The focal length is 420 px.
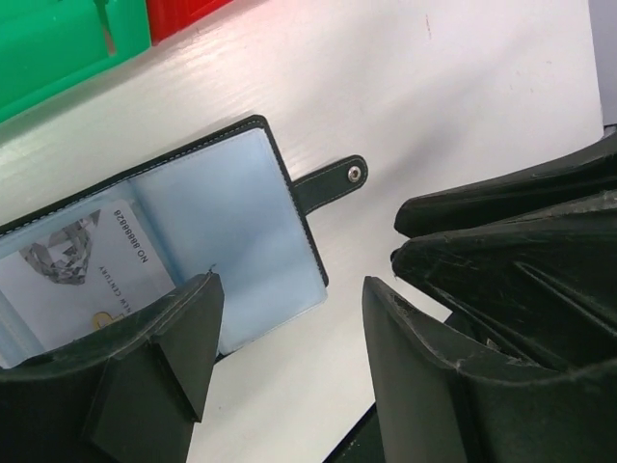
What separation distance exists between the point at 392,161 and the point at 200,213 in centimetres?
14.7

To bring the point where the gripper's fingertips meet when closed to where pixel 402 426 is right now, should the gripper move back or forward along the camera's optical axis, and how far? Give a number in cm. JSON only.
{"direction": "back", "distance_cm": 6.3}

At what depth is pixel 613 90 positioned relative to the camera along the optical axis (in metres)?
0.530

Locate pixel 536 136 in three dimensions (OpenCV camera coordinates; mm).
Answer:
(227, -95, 418)

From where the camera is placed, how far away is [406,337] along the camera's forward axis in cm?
8.7

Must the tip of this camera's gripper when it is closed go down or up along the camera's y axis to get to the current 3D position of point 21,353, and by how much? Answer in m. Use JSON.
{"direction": "down", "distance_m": 0.029}

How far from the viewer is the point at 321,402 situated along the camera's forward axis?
0.262 metres

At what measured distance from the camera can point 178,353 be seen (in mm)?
100

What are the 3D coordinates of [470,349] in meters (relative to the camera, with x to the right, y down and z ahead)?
(0.031, 0.023, 0.081)

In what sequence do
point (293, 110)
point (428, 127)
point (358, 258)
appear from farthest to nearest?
point (428, 127) > point (358, 258) > point (293, 110)

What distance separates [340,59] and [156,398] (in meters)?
0.222

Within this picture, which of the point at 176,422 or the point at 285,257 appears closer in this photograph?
the point at 176,422

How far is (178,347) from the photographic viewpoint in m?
0.100

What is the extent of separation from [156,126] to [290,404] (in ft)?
0.562

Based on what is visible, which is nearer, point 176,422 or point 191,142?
point 176,422

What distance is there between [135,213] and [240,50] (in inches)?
3.84

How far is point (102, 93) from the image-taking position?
0.567ft

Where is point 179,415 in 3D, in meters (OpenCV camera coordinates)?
(-0.032, 0.045, 0.101)

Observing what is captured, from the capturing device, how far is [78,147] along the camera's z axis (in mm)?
169

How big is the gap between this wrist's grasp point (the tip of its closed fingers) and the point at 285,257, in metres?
0.061

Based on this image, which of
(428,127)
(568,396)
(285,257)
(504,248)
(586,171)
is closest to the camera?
(568,396)

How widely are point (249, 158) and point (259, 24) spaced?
2.84 inches

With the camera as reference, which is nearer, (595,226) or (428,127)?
(595,226)

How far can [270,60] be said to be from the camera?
0.222 m

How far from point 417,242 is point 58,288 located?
0.142 m

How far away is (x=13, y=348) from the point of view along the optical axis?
0.520ft

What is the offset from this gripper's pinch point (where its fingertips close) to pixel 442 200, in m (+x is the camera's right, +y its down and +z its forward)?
(0.059, -0.030, 0.014)
